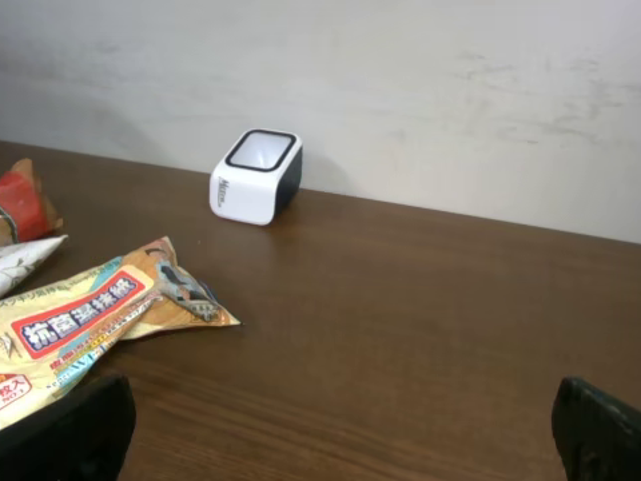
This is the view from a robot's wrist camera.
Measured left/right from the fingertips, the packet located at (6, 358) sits 217 mm to the left.
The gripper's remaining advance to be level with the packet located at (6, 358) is 146 mm.
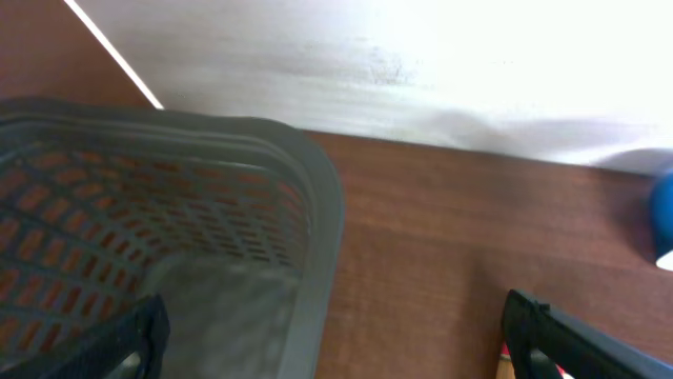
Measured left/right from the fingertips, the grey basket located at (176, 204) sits 156 mm to the left.
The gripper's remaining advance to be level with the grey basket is 218 mm.
